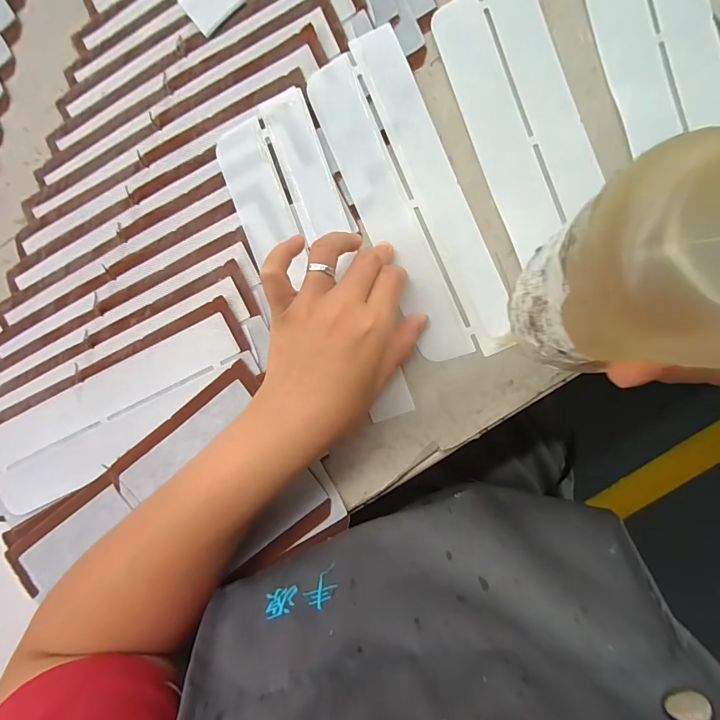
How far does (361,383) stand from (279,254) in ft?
0.274

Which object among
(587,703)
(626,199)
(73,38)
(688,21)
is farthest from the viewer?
(73,38)

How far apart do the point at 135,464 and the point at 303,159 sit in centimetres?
24.8

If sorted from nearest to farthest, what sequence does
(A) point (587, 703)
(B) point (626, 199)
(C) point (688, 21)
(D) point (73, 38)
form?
1. (B) point (626, 199)
2. (A) point (587, 703)
3. (C) point (688, 21)
4. (D) point (73, 38)

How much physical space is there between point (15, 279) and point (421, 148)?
31.6 cm

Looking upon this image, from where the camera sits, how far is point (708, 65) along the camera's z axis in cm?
24.0

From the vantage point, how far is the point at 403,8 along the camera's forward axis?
0.829ft

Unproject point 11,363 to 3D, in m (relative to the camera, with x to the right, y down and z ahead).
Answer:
(-0.270, 0.003, 0.299)

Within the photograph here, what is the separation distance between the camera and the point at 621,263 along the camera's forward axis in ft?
0.327

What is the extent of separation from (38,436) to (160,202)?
0.670 ft

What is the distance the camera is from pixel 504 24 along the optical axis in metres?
0.249

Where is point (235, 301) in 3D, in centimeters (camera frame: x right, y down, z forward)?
(-8.7, -4.1, 26.7)

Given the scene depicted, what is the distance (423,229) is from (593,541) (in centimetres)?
21.8

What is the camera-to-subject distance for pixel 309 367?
0.662 ft

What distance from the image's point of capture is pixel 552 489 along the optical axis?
42.0cm

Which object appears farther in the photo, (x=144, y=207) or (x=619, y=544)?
(x=144, y=207)

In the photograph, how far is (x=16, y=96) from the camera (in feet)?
0.928

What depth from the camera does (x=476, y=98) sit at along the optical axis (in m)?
0.255

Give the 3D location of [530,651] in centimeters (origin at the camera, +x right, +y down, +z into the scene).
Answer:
(7.3, 12.5, 16.5)

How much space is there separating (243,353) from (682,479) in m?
1.157

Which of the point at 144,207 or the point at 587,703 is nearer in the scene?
the point at 587,703

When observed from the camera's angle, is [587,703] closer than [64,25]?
Yes

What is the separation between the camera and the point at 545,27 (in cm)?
24.6
